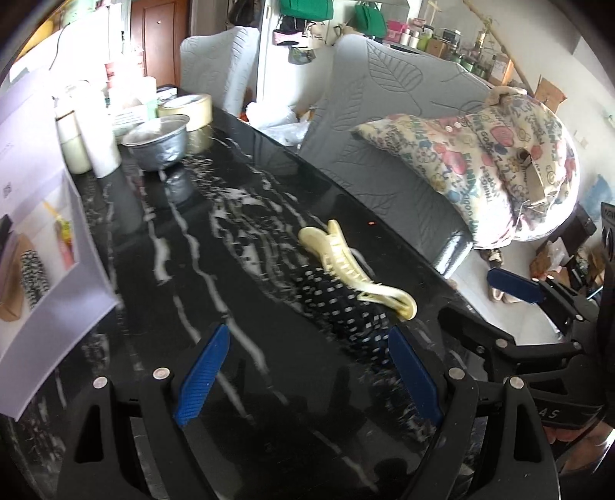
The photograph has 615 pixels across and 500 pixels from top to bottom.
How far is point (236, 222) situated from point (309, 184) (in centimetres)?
10.0

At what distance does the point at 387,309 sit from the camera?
0.180m

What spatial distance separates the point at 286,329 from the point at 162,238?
0.466 feet

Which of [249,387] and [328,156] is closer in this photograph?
[249,387]

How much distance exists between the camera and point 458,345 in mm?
165

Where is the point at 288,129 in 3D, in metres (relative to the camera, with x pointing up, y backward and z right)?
(0.974, -1.560, -0.136)

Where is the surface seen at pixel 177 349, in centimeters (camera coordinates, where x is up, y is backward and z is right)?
(-6.2, -13.9, -9.0)

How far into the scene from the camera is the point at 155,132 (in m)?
0.254

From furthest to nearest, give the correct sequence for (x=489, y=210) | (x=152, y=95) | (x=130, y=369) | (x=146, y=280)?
(x=152, y=95) → (x=489, y=210) → (x=146, y=280) → (x=130, y=369)

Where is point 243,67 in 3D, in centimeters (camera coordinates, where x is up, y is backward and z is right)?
(42.7, -37.8, -13.9)

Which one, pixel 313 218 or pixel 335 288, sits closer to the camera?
pixel 335 288

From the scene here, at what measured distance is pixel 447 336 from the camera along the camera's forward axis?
17.0 cm

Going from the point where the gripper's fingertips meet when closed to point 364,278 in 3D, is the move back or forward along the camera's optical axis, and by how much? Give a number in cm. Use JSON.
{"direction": "forward", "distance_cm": 4.2}

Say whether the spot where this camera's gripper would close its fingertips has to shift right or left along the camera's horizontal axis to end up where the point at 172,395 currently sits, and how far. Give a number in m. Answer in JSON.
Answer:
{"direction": "left", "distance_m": 0.043}

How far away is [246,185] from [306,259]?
118mm

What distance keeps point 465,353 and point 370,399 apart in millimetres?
100

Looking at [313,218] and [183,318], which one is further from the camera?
[313,218]

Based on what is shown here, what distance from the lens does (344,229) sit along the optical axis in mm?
225

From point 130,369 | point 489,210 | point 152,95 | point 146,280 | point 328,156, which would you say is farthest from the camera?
point 328,156

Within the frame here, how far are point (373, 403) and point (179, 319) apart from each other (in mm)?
149

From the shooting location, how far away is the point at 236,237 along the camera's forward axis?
203 mm

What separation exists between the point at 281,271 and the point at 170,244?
10.7 centimetres

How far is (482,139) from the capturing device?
0.215 meters

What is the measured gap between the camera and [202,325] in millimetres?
153

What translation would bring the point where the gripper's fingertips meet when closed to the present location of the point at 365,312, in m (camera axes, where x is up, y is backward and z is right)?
(0.001, -0.018, 0.039)

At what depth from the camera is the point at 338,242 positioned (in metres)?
0.187

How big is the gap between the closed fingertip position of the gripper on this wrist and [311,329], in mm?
36
